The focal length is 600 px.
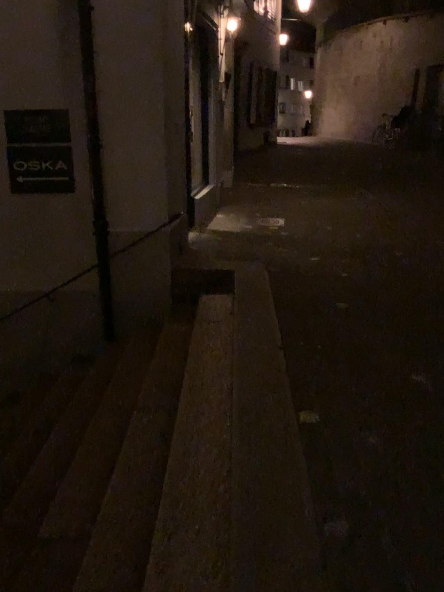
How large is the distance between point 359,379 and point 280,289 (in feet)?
5.36

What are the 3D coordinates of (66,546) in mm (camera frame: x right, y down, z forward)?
(-697, 1121, 2670)

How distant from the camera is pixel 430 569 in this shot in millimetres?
1868

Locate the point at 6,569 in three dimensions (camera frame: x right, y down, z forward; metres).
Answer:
(-0.97, 1.24, 2.70)

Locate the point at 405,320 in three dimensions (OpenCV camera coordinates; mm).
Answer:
(1243, 168, 4100)

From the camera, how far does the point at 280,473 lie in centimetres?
232

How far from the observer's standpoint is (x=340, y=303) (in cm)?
439

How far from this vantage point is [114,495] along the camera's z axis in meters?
2.81

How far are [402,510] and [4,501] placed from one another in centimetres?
239

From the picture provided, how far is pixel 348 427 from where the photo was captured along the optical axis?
8.80 feet

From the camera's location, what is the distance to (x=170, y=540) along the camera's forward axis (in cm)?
222

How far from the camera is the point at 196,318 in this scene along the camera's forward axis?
491cm

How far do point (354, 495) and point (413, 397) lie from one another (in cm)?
95

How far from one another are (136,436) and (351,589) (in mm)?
1674

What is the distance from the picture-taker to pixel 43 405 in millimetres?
4791

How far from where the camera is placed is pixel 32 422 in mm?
4578

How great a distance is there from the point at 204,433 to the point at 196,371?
2.78ft

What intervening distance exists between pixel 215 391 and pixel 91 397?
135 centimetres
